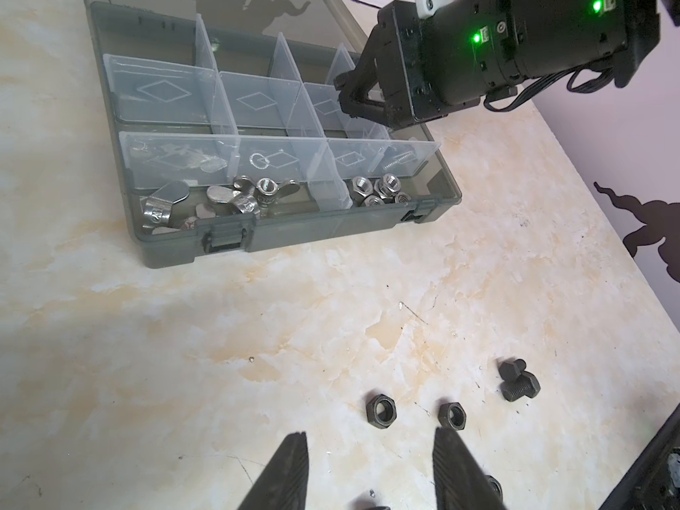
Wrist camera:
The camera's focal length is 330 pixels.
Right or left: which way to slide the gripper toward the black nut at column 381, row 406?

right

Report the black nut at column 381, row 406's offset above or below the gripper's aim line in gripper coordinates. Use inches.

5.0 in down

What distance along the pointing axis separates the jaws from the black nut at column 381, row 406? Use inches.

around 5.0 in

